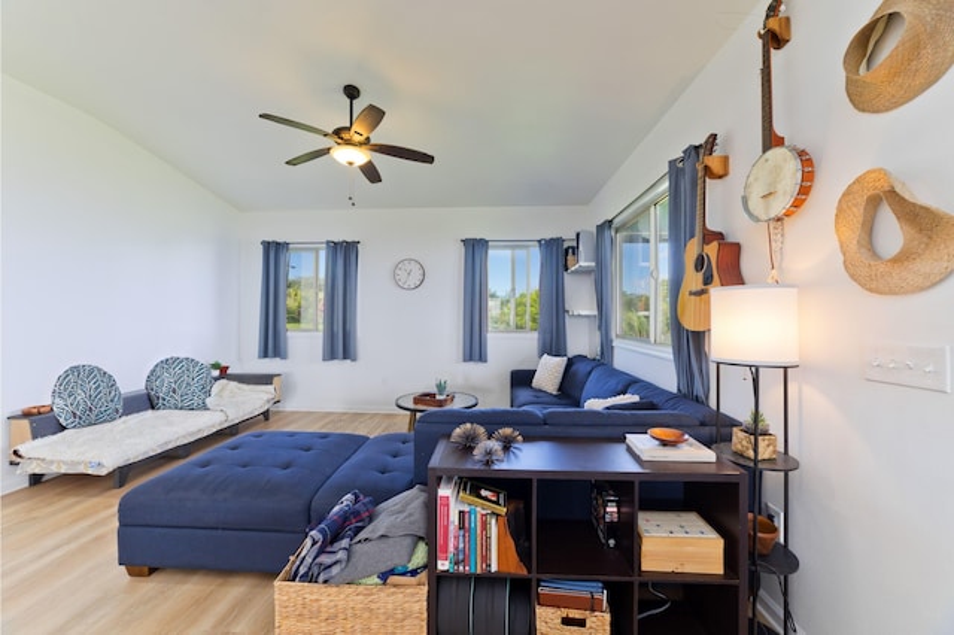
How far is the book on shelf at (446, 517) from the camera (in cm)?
128.0
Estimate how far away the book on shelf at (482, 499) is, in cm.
130.3
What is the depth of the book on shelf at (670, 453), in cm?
131.0
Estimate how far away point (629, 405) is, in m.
1.935
